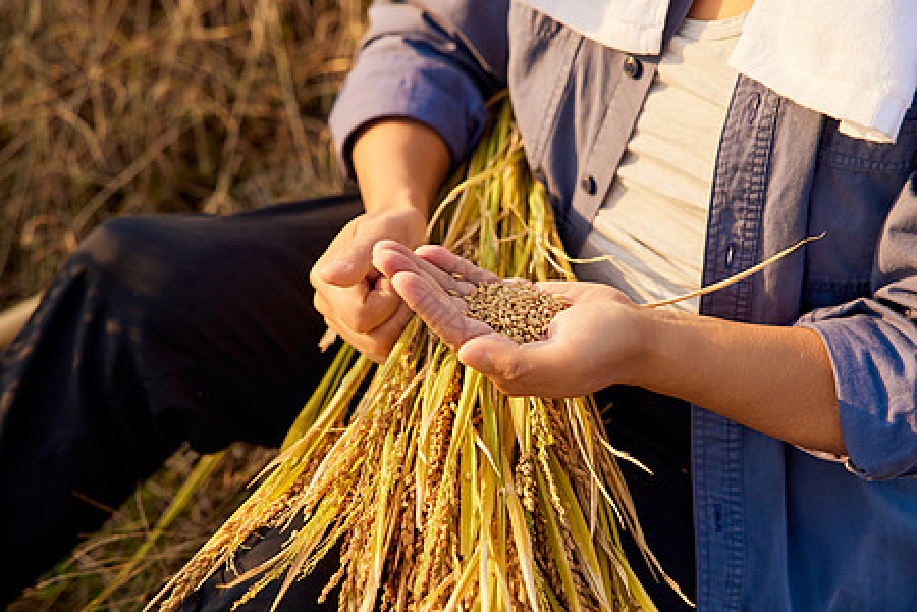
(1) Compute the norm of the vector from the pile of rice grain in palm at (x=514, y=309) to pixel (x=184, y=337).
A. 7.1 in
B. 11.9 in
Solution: B. 11.9 in
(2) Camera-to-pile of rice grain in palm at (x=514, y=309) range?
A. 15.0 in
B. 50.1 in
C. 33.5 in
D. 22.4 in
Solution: C. 33.5 in
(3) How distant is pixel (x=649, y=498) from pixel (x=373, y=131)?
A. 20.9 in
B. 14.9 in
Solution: B. 14.9 in
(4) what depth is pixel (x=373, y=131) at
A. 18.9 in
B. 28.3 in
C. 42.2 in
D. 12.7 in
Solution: C. 42.2 in
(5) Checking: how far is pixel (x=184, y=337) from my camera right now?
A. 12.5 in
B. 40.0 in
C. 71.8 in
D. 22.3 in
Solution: B. 40.0 in
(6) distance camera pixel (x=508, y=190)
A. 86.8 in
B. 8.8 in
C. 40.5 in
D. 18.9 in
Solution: C. 40.5 in
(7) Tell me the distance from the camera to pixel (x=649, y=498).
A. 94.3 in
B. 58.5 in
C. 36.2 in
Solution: C. 36.2 in
